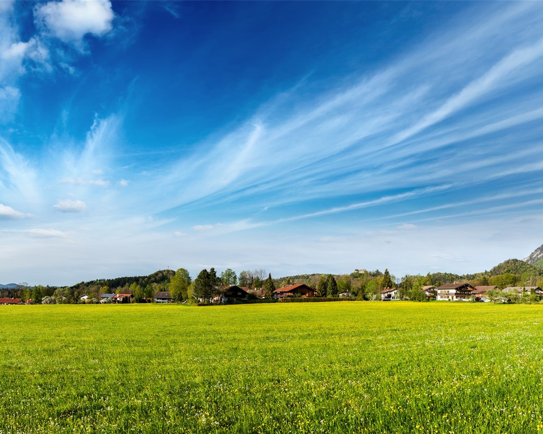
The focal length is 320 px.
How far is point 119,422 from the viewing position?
9.02 metres

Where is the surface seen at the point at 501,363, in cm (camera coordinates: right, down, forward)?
(901, 572, 1240)

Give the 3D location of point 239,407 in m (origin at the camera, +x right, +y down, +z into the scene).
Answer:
(-0.97, 5.72, 9.49)

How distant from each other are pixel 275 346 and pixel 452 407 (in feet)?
53.0

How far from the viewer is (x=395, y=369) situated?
12891mm

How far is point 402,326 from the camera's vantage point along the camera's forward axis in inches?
1387

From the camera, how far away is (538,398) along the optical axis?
812 cm

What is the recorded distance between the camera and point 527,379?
9.77 m

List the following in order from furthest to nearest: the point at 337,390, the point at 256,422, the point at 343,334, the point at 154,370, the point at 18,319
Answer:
the point at 18,319 → the point at 343,334 → the point at 154,370 → the point at 337,390 → the point at 256,422

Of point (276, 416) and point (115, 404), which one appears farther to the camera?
point (115, 404)

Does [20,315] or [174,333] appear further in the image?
[20,315]

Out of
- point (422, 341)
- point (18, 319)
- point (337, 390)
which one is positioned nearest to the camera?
point (337, 390)

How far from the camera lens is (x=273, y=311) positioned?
74.8m

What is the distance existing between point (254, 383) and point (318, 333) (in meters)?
20.1

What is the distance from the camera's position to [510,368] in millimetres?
11273

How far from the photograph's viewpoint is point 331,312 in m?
69.7

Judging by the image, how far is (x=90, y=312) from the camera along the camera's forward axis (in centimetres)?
7825

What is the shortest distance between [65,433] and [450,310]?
80072 millimetres

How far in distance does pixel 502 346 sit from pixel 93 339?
110 feet

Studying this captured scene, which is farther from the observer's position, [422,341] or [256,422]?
[422,341]

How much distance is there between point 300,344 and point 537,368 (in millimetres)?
14683

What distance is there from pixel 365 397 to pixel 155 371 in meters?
11.0

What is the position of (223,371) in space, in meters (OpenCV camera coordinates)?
(-2.23, 7.22, 14.78)
